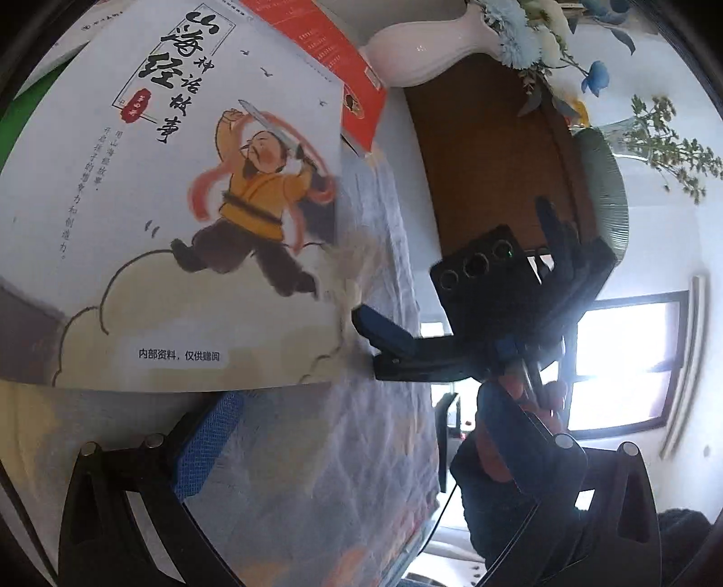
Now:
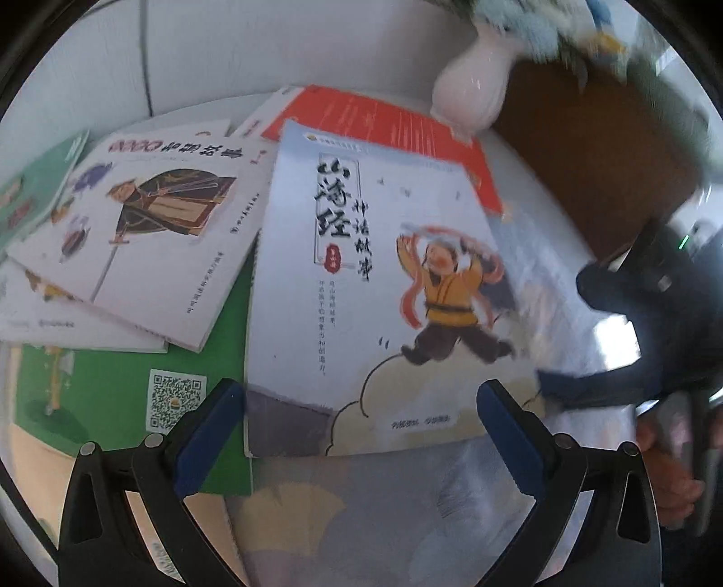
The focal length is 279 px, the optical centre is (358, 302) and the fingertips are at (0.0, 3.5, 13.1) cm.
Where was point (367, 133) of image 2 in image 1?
[279, 19]
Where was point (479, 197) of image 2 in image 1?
[345, 120]
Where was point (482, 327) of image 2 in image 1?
[286, 248]
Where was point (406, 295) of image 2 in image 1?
[205, 177]
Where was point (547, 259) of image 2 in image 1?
[393, 219]
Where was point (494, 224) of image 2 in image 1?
[349, 154]
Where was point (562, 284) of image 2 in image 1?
[399, 250]
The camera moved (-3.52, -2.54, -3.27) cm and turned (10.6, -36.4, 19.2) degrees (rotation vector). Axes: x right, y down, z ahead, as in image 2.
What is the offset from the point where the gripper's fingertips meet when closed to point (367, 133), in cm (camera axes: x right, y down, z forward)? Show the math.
Same point in image 1: (279, 19)
Lens distortion: too large to triangulate
Estimated depth ≈ 23.5 cm
Right of the camera ≈ 0.9 cm
Down from the camera ≈ -16.4 cm
From the fingertips = (right, down, depth) - fingertips = (0.9, -16.4, 23.5) - (0.0, 3.5, 13.1) = (0.9, -19.9, 10.4) cm
Between the fingers? no
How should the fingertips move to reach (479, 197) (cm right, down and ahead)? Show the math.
Same point in image 1: (345, 120)
Lens distortion: too large to triangulate
Estimated depth ≈ 24.5 cm
Right of the camera ≈ 12.1 cm
Down from the camera ≈ -10.5 cm
From the fingertips = (right, down, depth) - fingertips = (12.1, -10.5, 24.5) - (0.0, 3.5, 13.1) = (12.1, -14.0, 11.4) cm
Between the fingers? no
